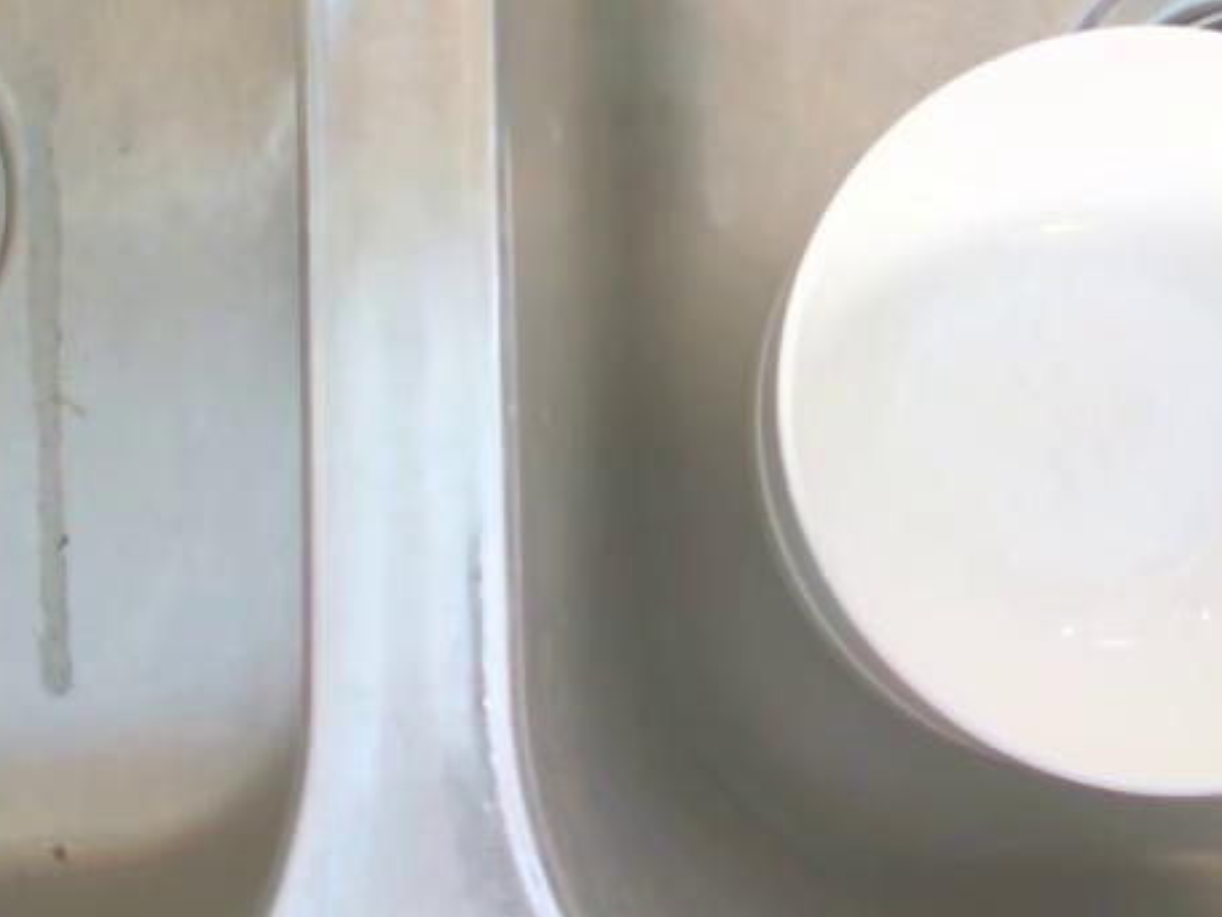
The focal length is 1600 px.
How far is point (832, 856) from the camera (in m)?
0.40
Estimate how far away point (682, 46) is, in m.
0.42
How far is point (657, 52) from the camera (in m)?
0.42
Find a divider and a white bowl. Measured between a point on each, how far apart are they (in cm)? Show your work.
Divider: at (400, 390), depth ≈ 22.7 cm
White bowl: at (1137, 403), depth ≈ 34.1 cm
Difference across the image ≈ 13.7 cm
Depth difference = 34.1 - 22.7 = 11.4 cm
Distance = √(difference across the image² + depth difference²) = √(13.7² + 11.4²) = 17.8 cm
